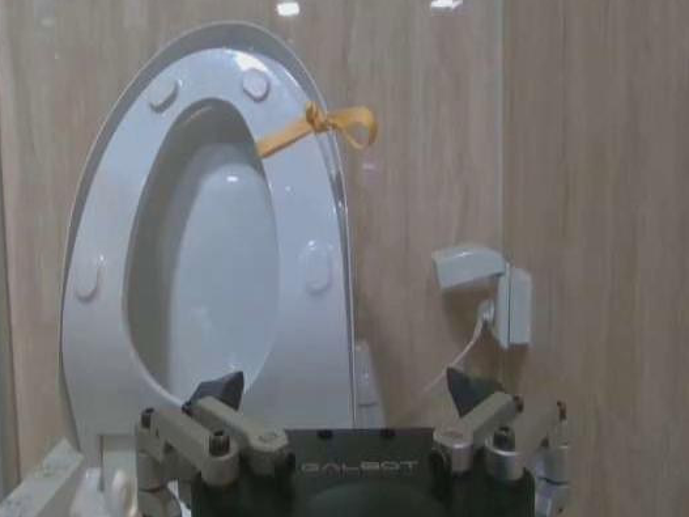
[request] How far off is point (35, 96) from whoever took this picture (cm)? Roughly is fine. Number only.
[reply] 86
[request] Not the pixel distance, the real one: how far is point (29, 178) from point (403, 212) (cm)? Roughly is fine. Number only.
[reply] 78
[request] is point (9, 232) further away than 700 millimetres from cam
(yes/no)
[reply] yes
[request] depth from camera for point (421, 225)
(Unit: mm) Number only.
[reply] 862
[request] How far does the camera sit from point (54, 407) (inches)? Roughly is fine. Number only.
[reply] 33
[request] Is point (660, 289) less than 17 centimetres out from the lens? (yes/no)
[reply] no
